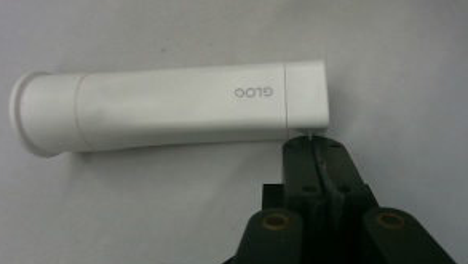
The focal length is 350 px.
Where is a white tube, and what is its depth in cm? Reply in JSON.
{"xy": [176, 109], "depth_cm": 9.8}
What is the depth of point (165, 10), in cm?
12.6
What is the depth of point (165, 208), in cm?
11.4
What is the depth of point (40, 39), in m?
0.13
